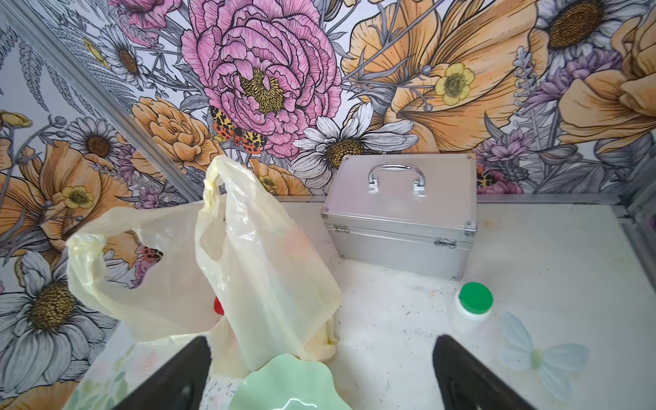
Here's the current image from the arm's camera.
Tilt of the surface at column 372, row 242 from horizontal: 90°
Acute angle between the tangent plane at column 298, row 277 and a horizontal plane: 74°
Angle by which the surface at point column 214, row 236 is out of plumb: 28°
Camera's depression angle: 46°
